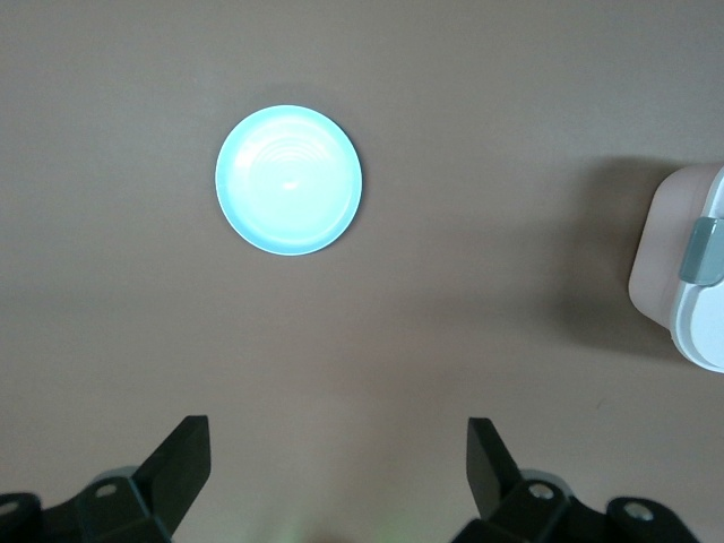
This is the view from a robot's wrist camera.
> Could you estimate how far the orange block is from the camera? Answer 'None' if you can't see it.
None
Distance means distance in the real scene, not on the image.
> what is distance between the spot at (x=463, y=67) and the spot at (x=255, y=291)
39.1 centimetres.
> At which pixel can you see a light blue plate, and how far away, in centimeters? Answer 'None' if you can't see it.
(x=290, y=181), 56.0 centimetres
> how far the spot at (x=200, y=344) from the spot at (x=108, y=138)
29.7 centimetres.
